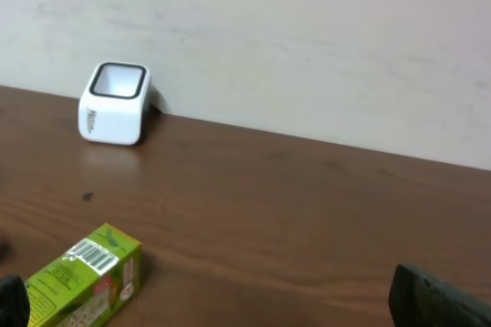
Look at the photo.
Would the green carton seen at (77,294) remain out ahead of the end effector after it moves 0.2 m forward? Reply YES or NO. NO
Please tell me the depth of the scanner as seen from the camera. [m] approx. 0.476 m
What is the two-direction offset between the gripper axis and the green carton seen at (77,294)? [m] left by 0.076 m; down by 0.087 m
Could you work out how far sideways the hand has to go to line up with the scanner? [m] left by 0.118 m
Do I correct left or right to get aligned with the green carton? left
